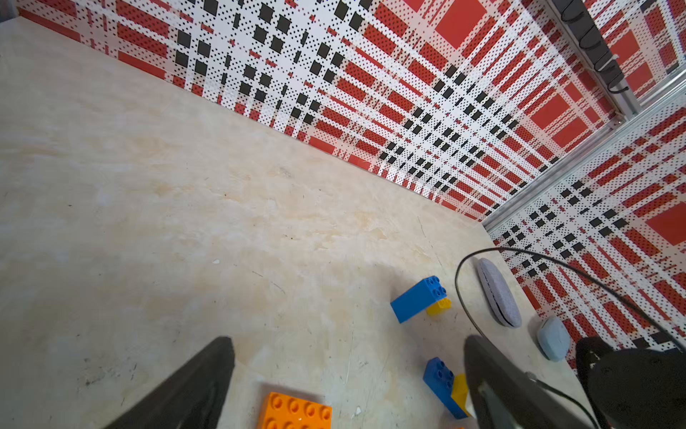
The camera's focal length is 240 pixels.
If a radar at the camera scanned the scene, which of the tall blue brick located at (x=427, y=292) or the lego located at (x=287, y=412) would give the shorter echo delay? the lego
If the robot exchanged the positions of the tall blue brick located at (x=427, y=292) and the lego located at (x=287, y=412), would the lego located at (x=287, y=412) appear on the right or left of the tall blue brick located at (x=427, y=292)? right
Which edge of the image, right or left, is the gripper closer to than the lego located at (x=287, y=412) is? right
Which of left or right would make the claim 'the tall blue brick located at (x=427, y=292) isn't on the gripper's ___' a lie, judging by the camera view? right
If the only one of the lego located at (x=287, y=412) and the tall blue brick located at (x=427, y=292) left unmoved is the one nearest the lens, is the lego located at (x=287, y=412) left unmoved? yes
